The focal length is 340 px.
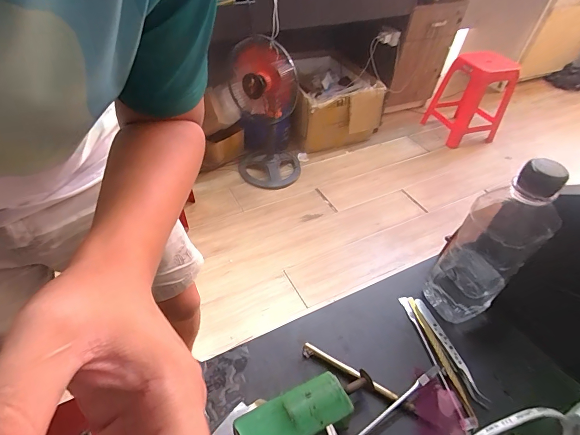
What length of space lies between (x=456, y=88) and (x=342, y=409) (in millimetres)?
2522

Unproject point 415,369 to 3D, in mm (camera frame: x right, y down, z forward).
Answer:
(123, 150, 347)

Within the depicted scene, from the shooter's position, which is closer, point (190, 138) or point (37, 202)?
point (190, 138)

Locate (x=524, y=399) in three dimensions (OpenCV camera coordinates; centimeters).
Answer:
(22.5, 17.6, 34.6)

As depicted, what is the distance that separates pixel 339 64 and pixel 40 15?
7.189 ft

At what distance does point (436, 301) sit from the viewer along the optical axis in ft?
1.330

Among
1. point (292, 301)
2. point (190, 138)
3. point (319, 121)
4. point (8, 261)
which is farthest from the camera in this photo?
point (319, 121)

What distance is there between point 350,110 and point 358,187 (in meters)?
0.459

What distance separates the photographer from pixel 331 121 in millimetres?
1916

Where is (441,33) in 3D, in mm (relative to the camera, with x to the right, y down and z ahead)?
(915, -1120, 2145)

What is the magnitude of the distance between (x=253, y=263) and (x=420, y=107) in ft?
5.545

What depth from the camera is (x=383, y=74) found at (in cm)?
197.8

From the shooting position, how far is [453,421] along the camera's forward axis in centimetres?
32.2

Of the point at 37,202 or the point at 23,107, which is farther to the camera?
the point at 37,202

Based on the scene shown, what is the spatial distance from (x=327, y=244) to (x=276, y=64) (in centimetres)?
79.6

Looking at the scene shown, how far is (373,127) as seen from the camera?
2.094 metres

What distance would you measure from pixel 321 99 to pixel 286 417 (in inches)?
68.81

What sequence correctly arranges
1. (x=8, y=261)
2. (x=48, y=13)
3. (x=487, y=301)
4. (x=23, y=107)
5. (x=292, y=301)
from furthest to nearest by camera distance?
(x=292, y=301), (x=8, y=261), (x=487, y=301), (x=23, y=107), (x=48, y=13)

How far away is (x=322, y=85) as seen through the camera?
2.003 m

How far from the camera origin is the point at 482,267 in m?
0.389

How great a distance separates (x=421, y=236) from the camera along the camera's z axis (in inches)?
59.41

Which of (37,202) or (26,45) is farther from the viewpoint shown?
(37,202)

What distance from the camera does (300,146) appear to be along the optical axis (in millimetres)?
1925
